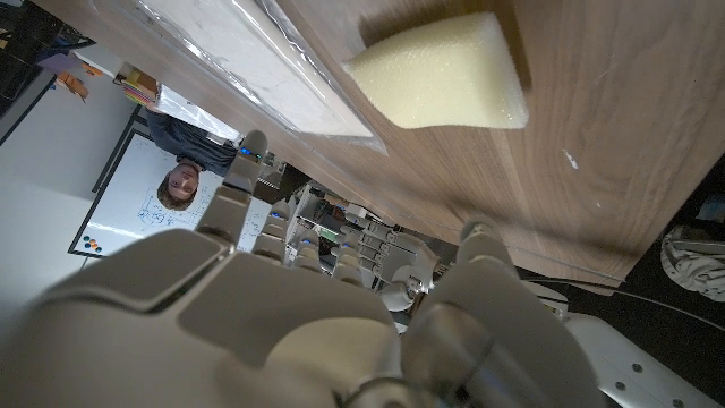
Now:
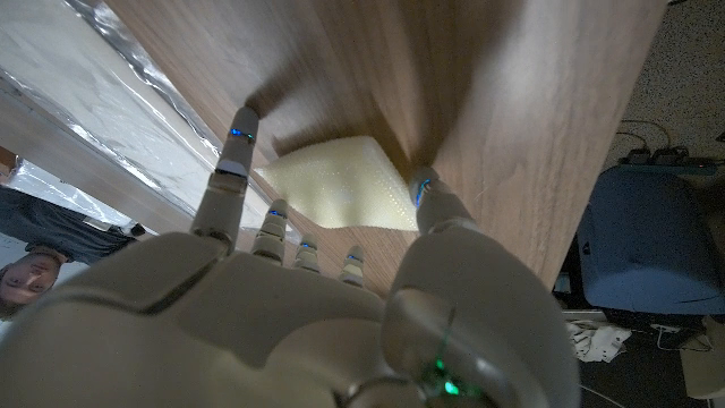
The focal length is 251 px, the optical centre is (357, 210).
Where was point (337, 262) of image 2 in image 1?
[415, 169]
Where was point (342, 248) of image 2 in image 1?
[420, 152]
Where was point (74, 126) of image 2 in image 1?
[190, 46]
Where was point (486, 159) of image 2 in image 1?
[624, 20]
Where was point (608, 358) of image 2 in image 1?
out of view
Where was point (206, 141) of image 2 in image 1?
[294, 44]
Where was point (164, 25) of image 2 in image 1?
out of view
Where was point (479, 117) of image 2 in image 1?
out of view
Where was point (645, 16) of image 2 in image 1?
out of view
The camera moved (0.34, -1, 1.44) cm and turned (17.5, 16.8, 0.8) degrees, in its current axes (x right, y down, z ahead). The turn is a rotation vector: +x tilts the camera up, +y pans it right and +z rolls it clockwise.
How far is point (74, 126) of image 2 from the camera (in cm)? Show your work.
Match in image 1: (190, 46)
Lens distortion: small, but non-square pixels can throw off triangulation
Estimated depth ≈ 25.8 cm
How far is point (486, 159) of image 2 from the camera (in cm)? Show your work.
Match in image 1: (624, 20)
Lens distortion: small, but non-square pixels can throw off triangulation
Estimated depth ≈ 13.6 cm
